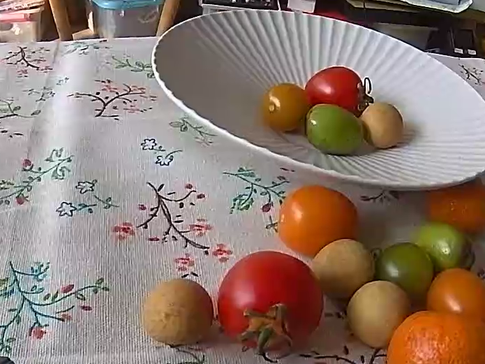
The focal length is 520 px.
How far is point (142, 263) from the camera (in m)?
0.22
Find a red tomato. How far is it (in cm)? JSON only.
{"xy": [269, 298], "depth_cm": 17.6}
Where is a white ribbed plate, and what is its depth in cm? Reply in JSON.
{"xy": [219, 62], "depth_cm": 31.6}
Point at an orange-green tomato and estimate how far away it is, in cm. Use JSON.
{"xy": [285, 106], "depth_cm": 28.0}
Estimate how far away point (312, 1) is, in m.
1.12
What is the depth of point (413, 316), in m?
0.17
